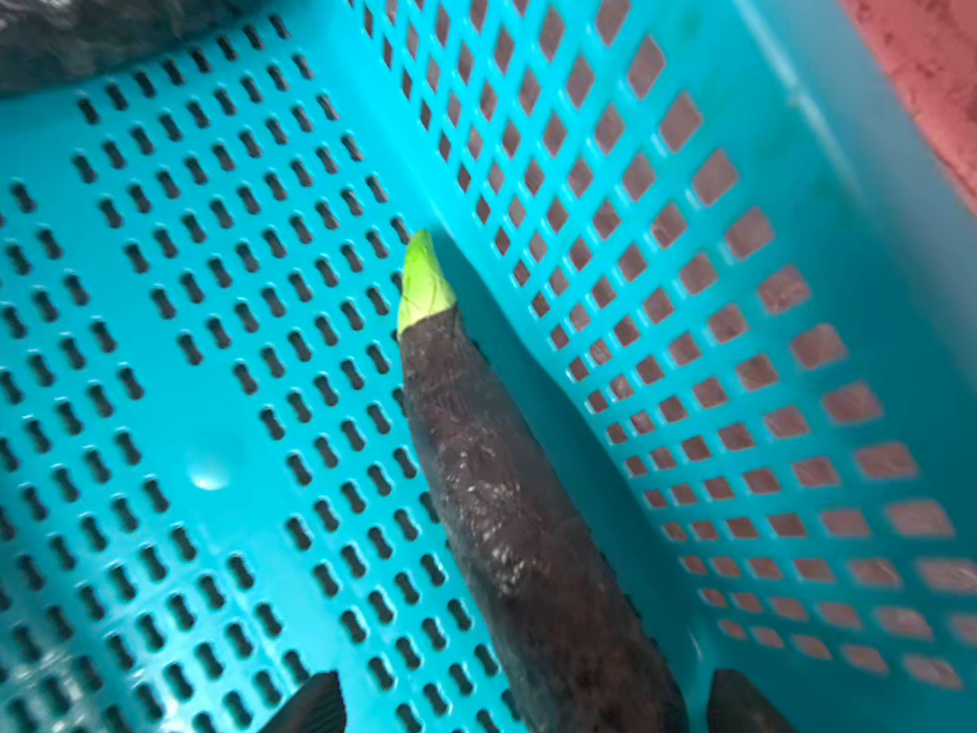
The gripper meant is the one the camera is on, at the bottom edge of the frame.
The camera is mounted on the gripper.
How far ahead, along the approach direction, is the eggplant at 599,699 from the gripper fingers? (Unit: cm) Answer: 1.4 centimeters
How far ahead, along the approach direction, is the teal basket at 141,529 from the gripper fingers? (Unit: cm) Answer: 4.9 centimeters
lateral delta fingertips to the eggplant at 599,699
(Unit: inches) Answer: right by 0.7 inches
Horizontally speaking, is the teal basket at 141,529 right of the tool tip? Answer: no
